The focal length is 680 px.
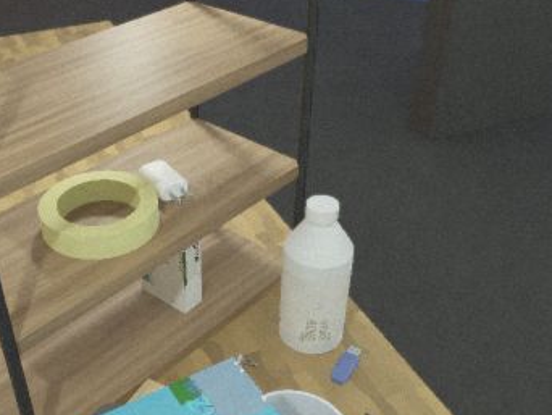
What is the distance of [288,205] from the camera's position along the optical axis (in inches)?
85.40

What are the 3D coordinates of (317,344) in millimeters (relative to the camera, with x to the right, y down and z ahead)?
(41, 139, 696)

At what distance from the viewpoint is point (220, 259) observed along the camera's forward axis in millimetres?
801

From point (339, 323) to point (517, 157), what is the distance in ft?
6.413

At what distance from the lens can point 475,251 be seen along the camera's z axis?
2.017 m

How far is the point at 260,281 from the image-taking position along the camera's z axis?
30.34 inches

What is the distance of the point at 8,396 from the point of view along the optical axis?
61.6 cm

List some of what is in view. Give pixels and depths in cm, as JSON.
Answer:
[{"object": "USB stick", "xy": [346, 365], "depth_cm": 68.1}]

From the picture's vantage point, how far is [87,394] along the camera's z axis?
624 millimetres

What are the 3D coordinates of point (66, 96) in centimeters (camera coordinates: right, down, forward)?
(-16.5, -8.8, 52.6)

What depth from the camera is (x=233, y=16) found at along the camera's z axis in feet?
2.243

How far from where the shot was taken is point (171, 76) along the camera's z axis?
0.561 meters
